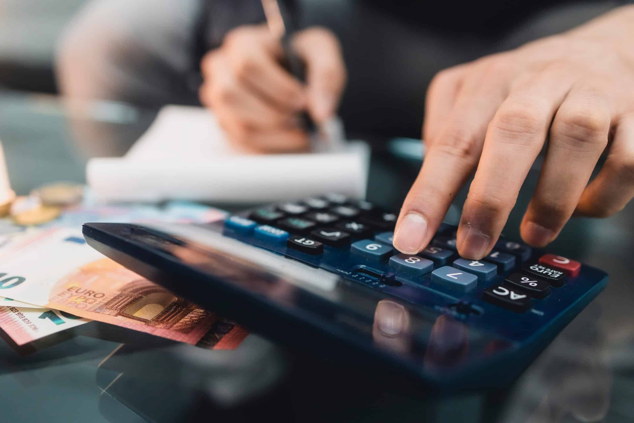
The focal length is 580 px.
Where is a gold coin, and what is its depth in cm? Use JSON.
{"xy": [60, 193], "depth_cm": 27.6}
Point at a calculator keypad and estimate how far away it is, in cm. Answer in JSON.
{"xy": [404, 267], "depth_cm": 17.8}
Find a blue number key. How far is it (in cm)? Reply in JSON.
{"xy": [454, 278], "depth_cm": 16.9}
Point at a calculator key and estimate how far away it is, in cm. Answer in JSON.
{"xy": [508, 298], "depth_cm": 15.9}
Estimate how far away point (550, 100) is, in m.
0.19
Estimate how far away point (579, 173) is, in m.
0.18
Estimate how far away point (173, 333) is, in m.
0.16
